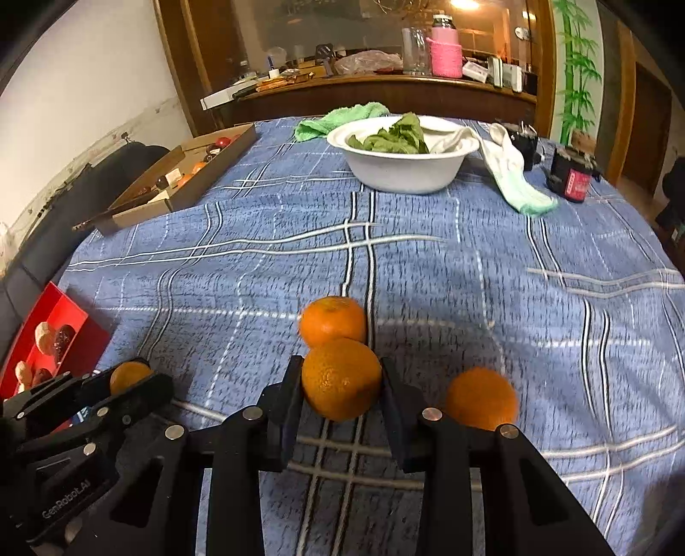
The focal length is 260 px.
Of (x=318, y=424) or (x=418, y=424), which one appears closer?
(x=418, y=424)

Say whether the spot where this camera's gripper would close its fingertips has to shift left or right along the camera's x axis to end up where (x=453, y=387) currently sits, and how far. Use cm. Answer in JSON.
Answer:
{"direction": "right", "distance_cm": 4.7}

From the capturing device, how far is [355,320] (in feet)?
0.420

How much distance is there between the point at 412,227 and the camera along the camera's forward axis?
0.187 meters

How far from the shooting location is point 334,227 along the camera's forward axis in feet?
0.650

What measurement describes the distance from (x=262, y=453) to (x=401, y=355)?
8.7 centimetres

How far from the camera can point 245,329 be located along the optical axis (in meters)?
0.157

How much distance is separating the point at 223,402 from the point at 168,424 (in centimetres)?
4.3

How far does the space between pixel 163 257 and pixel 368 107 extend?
41.4 cm

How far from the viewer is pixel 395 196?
203 mm

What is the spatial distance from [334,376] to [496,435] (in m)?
0.063

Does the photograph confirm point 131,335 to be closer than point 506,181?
Yes

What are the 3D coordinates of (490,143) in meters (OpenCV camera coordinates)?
(0.164, -0.163, 0.213)

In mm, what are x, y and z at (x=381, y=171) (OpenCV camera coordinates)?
(36, -106, 206)

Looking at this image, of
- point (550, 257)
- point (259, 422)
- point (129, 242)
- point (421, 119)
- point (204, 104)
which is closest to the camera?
point (259, 422)

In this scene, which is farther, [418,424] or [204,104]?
[204,104]

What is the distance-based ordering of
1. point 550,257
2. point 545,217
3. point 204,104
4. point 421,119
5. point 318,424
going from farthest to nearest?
1. point 204,104
2. point 421,119
3. point 545,217
4. point 550,257
5. point 318,424

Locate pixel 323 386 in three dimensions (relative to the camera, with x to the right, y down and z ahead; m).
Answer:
(-0.006, 0.035, 0.096)

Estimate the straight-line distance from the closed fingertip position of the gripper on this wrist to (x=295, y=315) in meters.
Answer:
0.047

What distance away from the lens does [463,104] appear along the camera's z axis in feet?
1.522

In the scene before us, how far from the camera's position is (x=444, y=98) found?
473mm

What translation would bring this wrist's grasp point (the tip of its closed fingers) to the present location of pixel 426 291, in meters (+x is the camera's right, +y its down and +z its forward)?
(0.052, -0.039, 0.025)

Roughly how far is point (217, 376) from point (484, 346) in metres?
0.149

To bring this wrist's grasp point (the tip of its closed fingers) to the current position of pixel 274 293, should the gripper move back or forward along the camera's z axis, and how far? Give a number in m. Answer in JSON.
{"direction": "forward", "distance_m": 0.033}

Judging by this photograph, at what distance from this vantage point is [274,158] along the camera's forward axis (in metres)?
0.355

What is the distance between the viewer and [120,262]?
0.818 feet

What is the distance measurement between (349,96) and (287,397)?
758 millimetres
